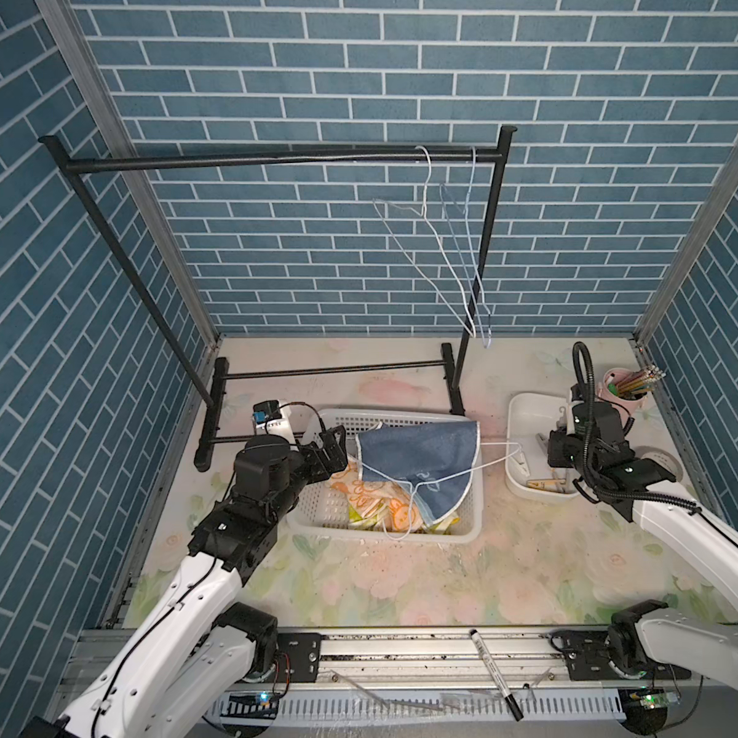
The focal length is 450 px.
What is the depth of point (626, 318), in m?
1.242
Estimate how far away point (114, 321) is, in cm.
86.0
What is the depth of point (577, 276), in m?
1.129
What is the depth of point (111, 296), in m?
0.850
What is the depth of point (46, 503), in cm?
70.2
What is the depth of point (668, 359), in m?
1.176
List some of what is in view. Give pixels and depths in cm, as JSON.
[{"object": "blue bear towel", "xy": [437, 461], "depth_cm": 89.4}, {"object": "orange bunny towel", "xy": [395, 505], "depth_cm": 82.5}, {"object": "black clothes rack frame", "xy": [214, 380], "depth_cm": 111.7}, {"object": "bundle of coloured pencils", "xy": [642, 380], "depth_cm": 93.3}]
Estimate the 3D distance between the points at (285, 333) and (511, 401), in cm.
65.4
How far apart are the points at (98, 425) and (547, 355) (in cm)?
101.5
